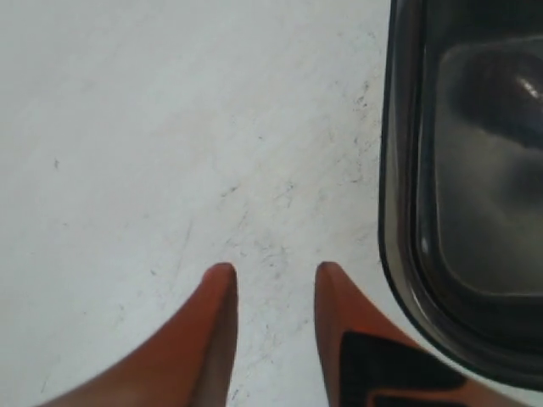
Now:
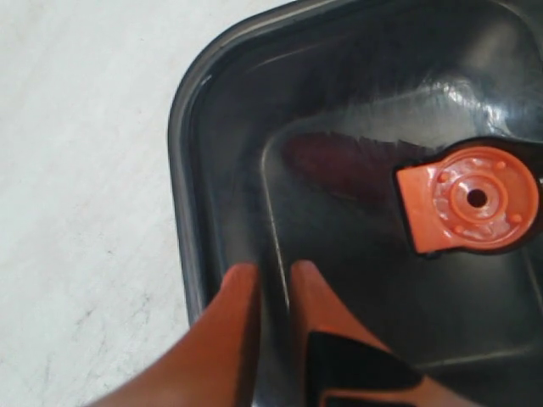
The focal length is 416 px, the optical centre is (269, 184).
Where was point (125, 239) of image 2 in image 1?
[278, 128]
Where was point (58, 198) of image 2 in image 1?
[217, 80]
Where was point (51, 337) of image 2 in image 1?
[195, 204]
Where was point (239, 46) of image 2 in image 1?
out of view
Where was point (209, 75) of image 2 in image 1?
out of view
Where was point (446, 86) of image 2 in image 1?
out of view
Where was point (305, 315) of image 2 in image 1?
on the gripper
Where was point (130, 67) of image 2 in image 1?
out of view
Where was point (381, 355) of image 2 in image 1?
on the gripper
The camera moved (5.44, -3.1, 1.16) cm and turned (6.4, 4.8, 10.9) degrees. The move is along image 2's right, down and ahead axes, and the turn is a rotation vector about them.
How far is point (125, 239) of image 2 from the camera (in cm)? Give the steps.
In image 1: (278, 128)
Lens distortion: small
With the camera's turn undone = (278, 128) rotated by (-6.4, -4.8, -10.9) degrees = (237, 177)
Disparity in x = 237 - 125 = 112 px
Pixels from centre = 237 - 269 = -32 px
Depth = (focal length * move right - pixels from centre * move ahead) / disparity = (416 * 5.44 - (-32) * 1.16) / 112 = (2263.04 - (-37.12)) / 112 = 2300.16 / 112 = 20.5 cm
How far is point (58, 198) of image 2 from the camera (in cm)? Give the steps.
In image 1: (217, 80)
Lens distortion: small
With the camera's turn undone = (217, 80) rotated by (-6.4, -4.8, -10.9) degrees = (168, 142)
Disparity in x = 168 - 58 = 110 px
Pixels from centre = 168 - 269 = -101 px
Depth = (focal length * move right - pixels from centre * move ahead) / disparity = (416 * 5.44 - (-101) * 1.16) / 110 = (2263.04 - (-117.16)) / 110 = 2380.2 / 110 = 21.6 cm
